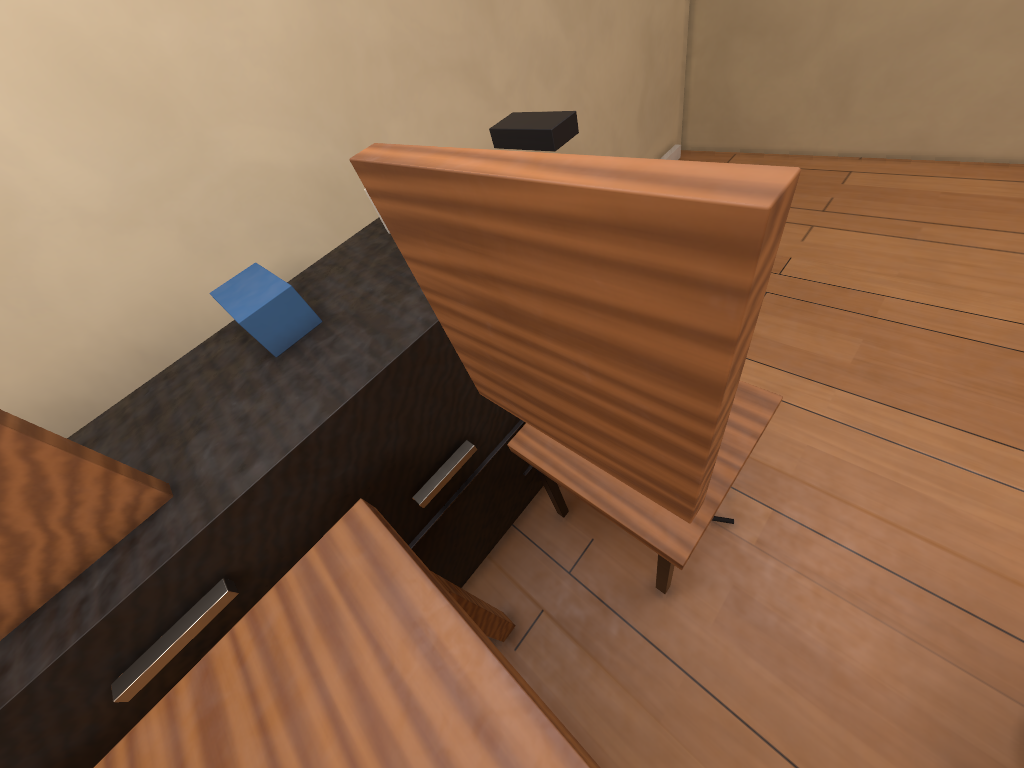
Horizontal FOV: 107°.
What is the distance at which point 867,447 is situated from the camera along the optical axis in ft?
3.821

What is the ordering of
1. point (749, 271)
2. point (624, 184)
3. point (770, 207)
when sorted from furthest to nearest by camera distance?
1. point (624, 184)
2. point (749, 271)
3. point (770, 207)

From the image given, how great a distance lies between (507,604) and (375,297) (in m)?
0.970

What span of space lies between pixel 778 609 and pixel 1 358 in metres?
1.942

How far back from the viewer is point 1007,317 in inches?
50.99

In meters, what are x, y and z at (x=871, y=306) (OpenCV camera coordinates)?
(1.384, -0.298, 1.463)

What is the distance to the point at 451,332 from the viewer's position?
0.626 meters

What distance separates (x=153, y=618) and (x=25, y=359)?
0.774 meters

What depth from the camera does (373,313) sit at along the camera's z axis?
79.9cm

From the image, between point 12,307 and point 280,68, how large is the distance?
82.9cm

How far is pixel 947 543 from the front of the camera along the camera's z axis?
977mm

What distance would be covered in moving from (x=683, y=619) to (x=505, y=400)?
0.840 metres

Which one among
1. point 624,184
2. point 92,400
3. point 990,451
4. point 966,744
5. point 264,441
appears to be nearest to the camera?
point 624,184

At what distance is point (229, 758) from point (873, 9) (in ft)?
10.123

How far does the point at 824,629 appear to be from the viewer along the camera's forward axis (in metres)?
0.940

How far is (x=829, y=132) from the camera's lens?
2051 millimetres

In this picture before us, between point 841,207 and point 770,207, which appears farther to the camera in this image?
point 841,207

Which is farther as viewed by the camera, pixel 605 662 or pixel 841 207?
pixel 841 207

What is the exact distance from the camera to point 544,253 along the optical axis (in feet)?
1.057

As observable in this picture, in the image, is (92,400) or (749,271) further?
(92,400)

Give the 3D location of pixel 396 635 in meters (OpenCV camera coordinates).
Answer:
(-0.140, 0.305, 0.461)

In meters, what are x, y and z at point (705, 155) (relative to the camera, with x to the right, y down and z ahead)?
(1.264, -1.493, 2.482)

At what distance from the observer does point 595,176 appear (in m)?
0.250
